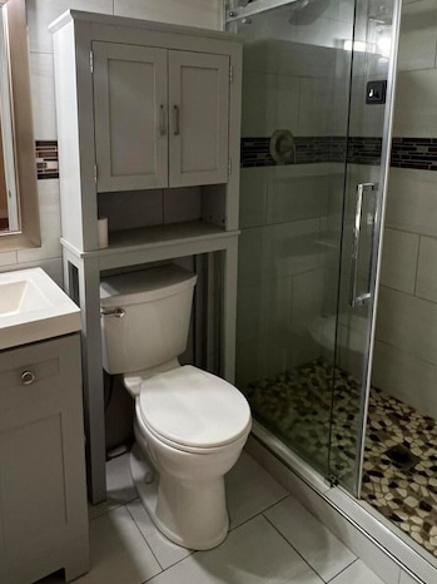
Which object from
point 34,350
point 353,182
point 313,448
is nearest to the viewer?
point 34,350

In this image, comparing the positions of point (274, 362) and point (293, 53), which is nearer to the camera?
point (293, 53)

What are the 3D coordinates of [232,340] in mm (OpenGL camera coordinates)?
(52, -181, -1995)

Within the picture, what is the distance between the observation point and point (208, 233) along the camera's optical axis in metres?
1.79

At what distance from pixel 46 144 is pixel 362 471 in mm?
1679

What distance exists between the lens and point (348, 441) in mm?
1834

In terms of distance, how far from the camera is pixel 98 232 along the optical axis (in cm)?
153

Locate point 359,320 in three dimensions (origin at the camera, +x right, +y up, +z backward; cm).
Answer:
(51, -8, -173)

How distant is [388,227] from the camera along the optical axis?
2307 mm

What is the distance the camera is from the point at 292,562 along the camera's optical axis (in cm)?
170

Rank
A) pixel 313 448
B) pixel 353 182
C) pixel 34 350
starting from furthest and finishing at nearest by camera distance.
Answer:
pixel 313 448
pixel 353 182
pixel 34 350

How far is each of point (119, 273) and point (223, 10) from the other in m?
1.23

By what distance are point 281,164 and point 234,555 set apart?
4.84 ft

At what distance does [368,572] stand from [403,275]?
48.6 inches

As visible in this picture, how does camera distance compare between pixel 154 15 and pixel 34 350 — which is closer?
pixel 34 350

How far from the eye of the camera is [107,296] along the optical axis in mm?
1631

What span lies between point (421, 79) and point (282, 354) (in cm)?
143

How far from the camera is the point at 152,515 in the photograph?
1824mm

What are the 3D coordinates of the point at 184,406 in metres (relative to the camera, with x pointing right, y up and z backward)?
(-0.12, -0.36, -1.62)

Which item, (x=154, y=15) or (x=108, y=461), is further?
(x=108, y=461)

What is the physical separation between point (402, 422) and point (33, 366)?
1.77 meters

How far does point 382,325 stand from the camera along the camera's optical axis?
2471 mm

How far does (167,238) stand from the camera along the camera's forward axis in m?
1.71
